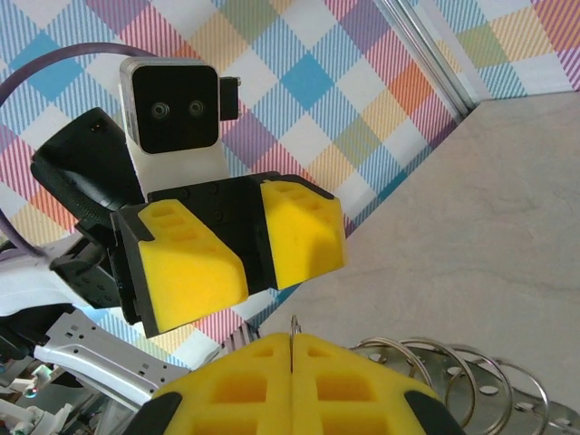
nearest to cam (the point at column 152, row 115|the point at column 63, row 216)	The point at column 152, row 115.
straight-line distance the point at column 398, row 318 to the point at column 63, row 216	65.4cm.
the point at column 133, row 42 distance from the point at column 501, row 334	75.1cm.
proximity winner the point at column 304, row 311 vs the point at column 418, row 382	The point at column 418, row 382.
